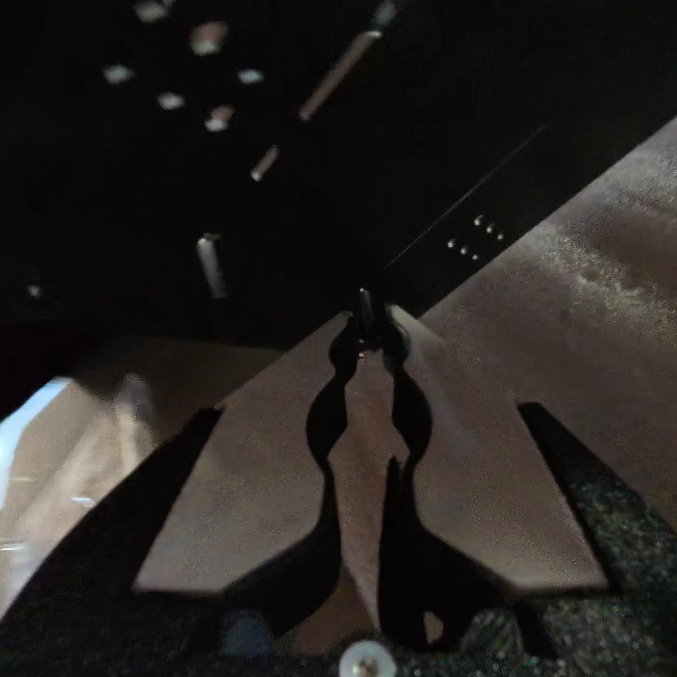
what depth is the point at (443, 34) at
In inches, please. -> 3.3 in.
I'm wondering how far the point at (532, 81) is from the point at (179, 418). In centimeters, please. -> 25.5 cm.
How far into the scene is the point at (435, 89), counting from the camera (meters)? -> 0.094 m.
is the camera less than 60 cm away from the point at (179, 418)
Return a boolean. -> True
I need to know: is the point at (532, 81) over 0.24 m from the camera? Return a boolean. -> False
